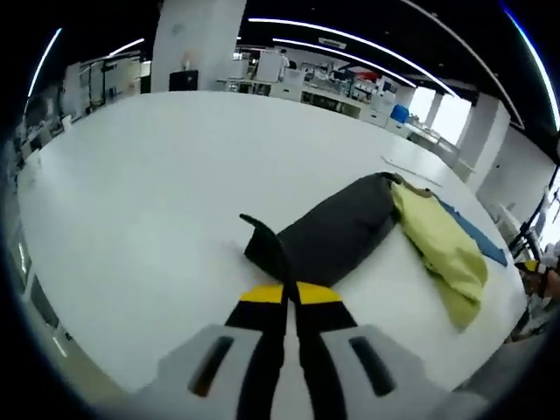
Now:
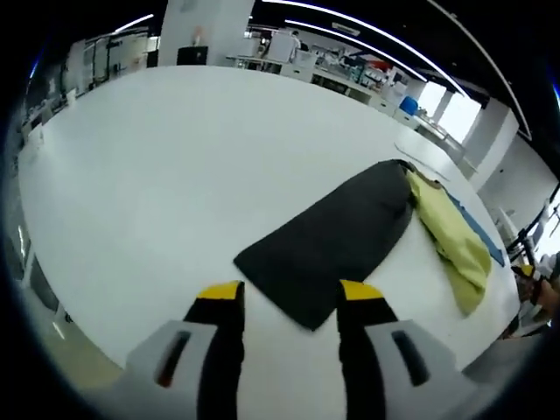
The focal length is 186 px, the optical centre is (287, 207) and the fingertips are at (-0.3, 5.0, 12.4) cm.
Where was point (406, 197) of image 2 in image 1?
[389, 211]
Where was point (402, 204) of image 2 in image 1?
[383, 220]
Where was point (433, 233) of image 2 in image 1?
[420, 247]
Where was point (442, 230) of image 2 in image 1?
[429, 244]
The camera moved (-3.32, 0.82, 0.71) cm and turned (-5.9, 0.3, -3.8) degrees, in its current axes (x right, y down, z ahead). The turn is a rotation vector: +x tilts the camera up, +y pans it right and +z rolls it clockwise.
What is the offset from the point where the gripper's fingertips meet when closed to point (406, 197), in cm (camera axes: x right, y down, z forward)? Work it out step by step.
Match in image 1: (389, 211)
Lens distortion: too large to triangulate
Depth ≈ 26.5 cm
Right of the camera ≈ 20.0 cm
Down from the camera ≈ -1.7 cm
From the fingertips = (right, down, depth) − fingertips = (20.0, -1.7, 26.5) − (-0.3, 5.0, 12.4) = (20.3, -6.7, 14.1) cm
Between the fingers? no
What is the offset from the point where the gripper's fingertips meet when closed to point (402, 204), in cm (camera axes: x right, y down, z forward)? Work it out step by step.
Match in image 1: (383, 220)
Lens distortion: too large to triangulate
Depth ≈ 25.3 cm
Right of the camera ≈ 18.1 cm
Down from the camera ≈ -0.5 cm
From the fingertips = (right, down, depth) − fingertips = (18.1, -0.5, 25.3) − (-0.3, 5.0, 12.4) = (18.4, -5.5, 12.9) cm
Between the fingers? no
